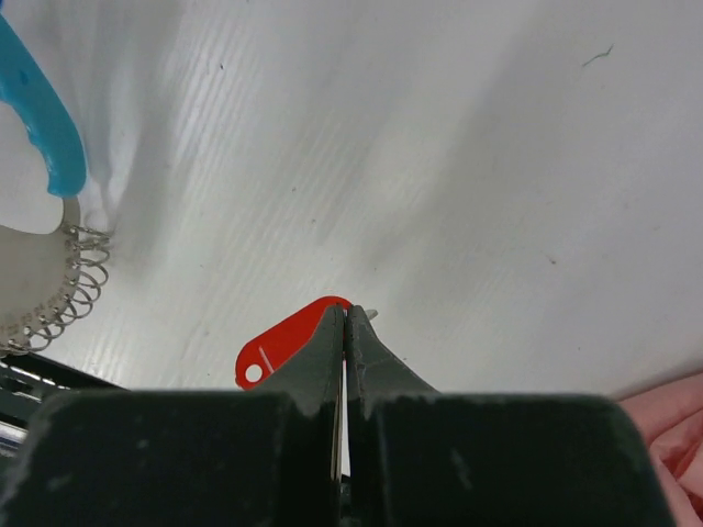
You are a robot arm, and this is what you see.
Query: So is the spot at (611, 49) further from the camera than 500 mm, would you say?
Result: No
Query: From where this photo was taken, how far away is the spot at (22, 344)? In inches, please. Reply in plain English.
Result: The depth of the spot at (22, 344) is 10.3 in.
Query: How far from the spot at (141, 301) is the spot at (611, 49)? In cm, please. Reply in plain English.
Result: The Euclidean distance from the spot at (611, 49) to the spot at (141, 301) measures 29.6 cm.
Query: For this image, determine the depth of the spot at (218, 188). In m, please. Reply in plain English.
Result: The spot at (218, 188) has a depth from the camera of 0.237 m.
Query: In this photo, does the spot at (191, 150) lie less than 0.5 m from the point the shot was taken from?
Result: Yes
